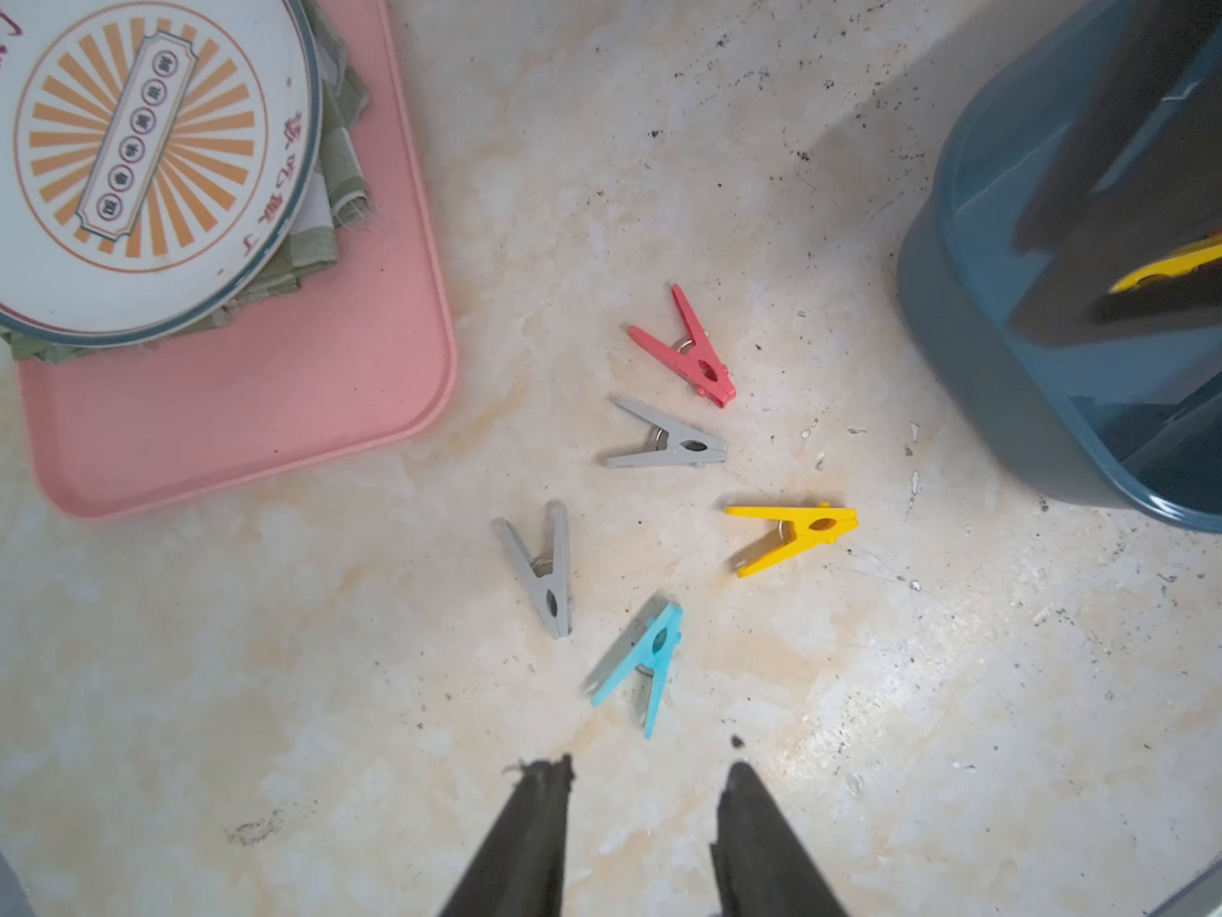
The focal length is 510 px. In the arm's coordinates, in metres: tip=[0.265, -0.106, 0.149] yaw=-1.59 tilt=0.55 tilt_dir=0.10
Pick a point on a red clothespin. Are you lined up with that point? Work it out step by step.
Red clothespin: at (687, 350)
Where the gripper would land: (645, 631)
Offset right in the picture ~ 0.021 m
Offset up in the picture ~ 0.117 m
Picture right, in the arm's axes = (cos(yaw), sin(yaw)) = (cos(-1.59), sin(-1.59)) = (-0.019, -1.000)
Picture up, in the arm's axes = (-sin(yaw), cos(yaw)) = (1.000, -0.019)
Move = offset right * picture right + offset up * picture up = 0.021 * (-0.019, -1.000) + 0.117 * (1.000, -0.019) = (0.117, -0.023) m
Target = tip + move = (0.265, -0.106) + (0.117, -0.023) = (0.382, -0.129) m
Length of the move = sqrt(0.117**2 + (-0.023)**2) = 0.119 m
Lined up (within 0.02 m)? 0.119 >= 0.02, so no
